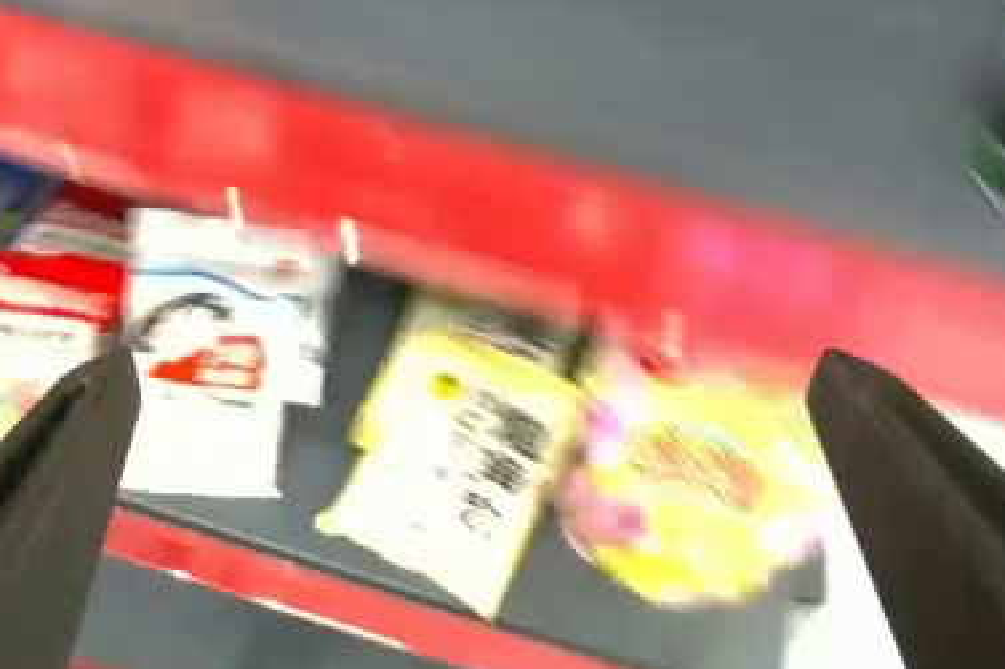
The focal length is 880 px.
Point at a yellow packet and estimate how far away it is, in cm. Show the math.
Pixel: (438, 505)
Edges: (385, 424), (539, 505)
Apparent size = √((539 - 385)² + (505 - 424)²) = 174 px
Real size ≈ 12.4 cm
Distance = focal length · real size / apparent size = 880 · 12.4 / 174 = 62.7 cm
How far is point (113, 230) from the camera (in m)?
0.719
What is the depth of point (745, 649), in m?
0.609
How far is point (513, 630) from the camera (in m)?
0.604
